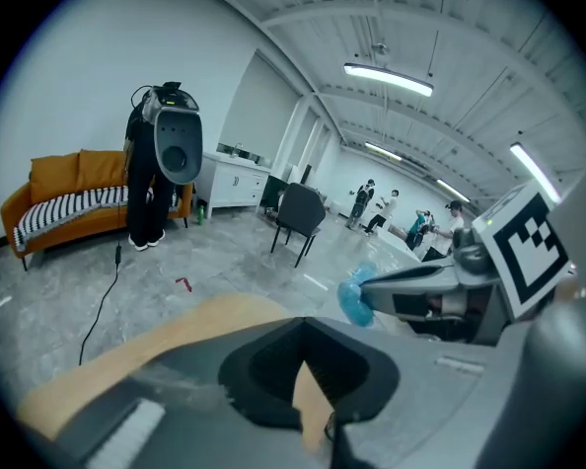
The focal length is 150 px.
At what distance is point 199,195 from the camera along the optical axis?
1.848 metres

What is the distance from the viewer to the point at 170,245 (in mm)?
1155

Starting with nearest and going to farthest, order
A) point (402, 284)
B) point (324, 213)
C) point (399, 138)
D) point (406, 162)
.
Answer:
point (402, 284) < point (324, 213) < point (399, 138) < point (406, 162)

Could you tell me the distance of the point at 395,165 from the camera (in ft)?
13.549

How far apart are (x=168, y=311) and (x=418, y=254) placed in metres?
6.431

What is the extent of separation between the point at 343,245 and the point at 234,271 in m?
2.189

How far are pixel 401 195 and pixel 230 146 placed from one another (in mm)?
5113

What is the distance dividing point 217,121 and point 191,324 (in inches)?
91.98

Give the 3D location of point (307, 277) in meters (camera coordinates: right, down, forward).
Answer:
(0.145, 0.446, 1.484)

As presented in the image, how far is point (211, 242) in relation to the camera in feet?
4.706

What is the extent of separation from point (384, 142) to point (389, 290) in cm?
487.6

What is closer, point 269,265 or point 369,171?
point 269,265

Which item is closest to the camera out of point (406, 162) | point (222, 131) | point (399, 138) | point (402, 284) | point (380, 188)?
point (402, 284)

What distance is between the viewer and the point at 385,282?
0.133 meters

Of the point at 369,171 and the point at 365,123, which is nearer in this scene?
the point at 365,123

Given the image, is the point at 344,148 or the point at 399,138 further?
the point at 344,148

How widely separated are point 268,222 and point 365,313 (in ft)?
7.729

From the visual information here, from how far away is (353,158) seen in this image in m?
4.800

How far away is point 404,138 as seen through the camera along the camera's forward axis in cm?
289.0

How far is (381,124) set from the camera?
2933 mm

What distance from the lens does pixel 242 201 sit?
222.4 cm

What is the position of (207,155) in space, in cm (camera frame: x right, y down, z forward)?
(-106.0, -98.6, 162.3)

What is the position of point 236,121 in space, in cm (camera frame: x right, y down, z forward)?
(-89.9, -176.8, 198.8)
